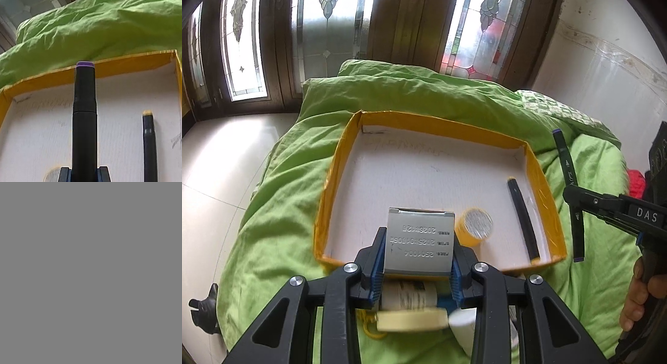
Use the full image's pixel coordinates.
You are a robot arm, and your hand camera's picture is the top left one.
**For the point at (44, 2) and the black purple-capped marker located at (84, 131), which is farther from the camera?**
point at (44, 2)

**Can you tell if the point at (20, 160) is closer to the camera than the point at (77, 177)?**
no

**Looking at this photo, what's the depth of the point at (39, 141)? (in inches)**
12

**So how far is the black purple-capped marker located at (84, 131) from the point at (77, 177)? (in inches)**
1

